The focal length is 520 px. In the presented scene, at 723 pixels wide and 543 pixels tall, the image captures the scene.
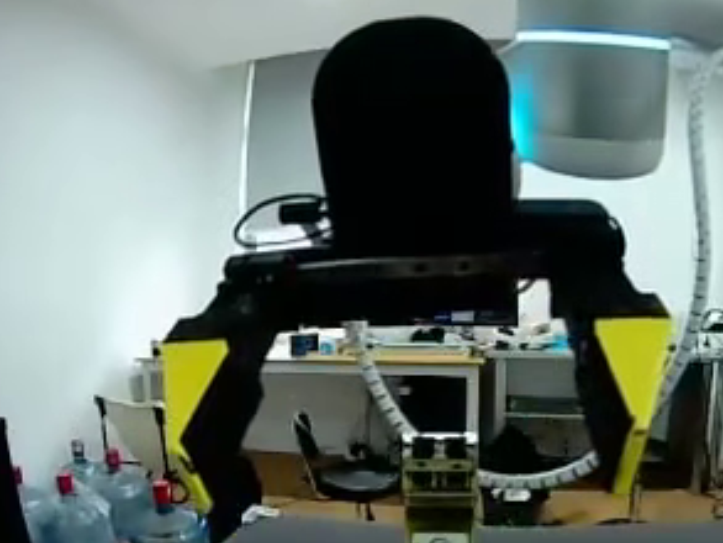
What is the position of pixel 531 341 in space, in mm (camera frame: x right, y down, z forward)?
(819, 326, 2392)

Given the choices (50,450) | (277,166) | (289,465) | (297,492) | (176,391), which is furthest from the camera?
(277,166)

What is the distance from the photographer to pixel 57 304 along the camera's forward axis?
1.992 meters

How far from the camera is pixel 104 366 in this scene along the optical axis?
2.246 m

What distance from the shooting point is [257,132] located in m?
3.241

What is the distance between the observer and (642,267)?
105.02 inches

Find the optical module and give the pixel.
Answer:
(437, 526)

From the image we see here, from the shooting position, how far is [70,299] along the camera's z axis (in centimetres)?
206.8

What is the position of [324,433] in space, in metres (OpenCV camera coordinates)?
(-0.232, 0.946, 2.969)

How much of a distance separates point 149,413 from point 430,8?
2.348 metres

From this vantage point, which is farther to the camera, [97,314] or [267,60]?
[267,60]

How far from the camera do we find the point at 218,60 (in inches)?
122.24

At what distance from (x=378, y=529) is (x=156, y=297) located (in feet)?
8.051

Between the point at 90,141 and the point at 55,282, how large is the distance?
69.1 centimetres

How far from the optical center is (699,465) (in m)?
2.068

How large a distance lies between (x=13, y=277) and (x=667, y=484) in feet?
10.862

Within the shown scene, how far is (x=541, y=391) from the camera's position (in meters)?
2.388

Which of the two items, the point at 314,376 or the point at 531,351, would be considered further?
the point at 314,376
